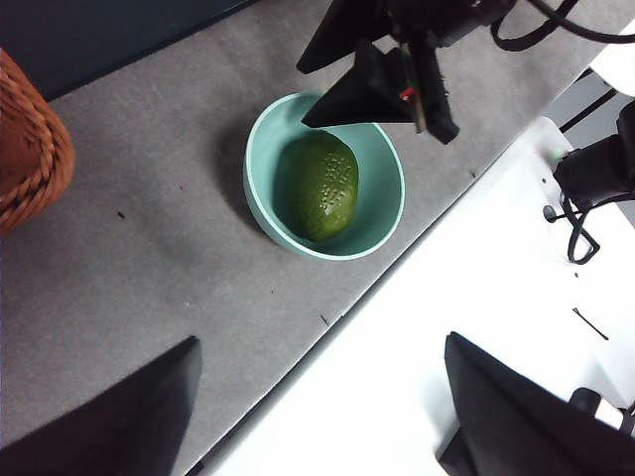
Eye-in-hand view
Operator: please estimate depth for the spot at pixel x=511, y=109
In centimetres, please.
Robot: 49.3 cm, roughly.
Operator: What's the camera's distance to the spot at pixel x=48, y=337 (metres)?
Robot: 0.260 m or so.
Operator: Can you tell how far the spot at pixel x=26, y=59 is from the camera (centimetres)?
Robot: Depth: 28.8 cm.
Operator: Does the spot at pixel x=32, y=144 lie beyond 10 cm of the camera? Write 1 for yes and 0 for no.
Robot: 1
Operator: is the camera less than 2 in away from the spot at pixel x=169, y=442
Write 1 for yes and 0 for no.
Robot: 0
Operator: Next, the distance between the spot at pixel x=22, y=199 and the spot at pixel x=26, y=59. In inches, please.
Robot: It's about 5.2 in.
